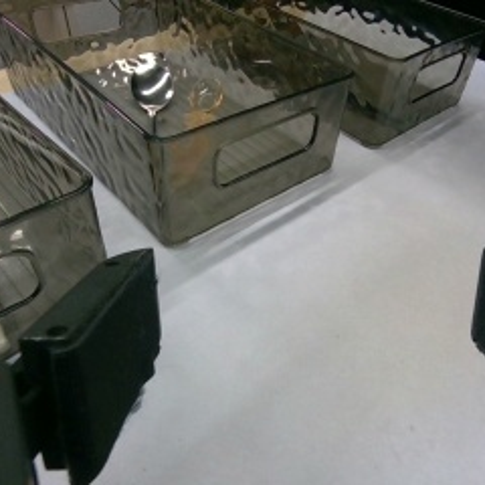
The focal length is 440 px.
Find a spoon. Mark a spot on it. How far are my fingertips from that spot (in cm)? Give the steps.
Where the fingertips would meet: at (319, 272), depth ≈ 11.4 cm
Spoon: at (152, 89), depth ≈ 37.1 cm
Forward = object depth - fingertip depth = 37.1 - 11.4 = 25.7 cm
Right of the fingertips ≈ -12.0 cm
Down from the fingertips ≈ -13.7 cm
Straight-line distance = sqrt(forward^2 + right^2 + down^2) = sqrt(25.7^2 + (-12.0)^2 + (-13.7)^2) = 31.5 cm
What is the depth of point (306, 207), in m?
0.307
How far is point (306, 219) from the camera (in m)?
0.297
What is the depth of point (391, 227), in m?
0.300
